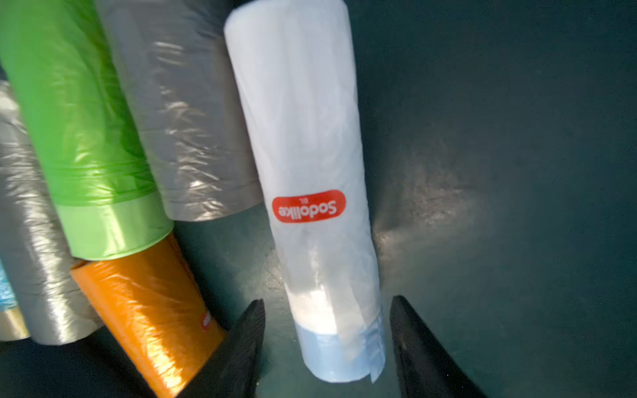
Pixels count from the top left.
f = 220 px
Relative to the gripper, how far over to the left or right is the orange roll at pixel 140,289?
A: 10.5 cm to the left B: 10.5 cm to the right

A: 10.5 cm to the left

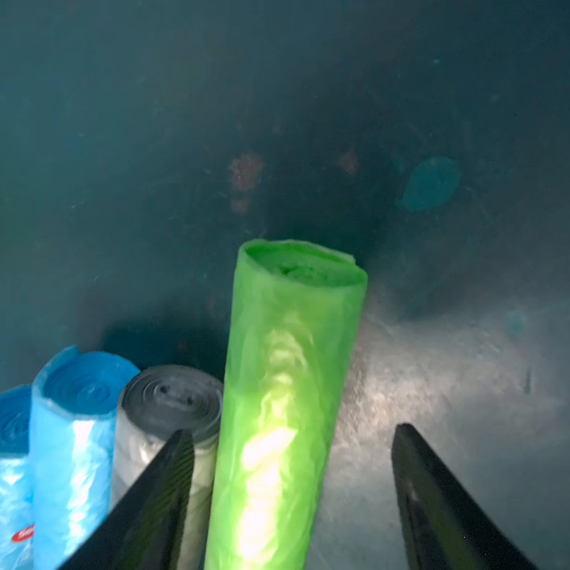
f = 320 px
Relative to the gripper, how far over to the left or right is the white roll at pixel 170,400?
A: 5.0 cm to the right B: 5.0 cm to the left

B: 5.0 cm to the left

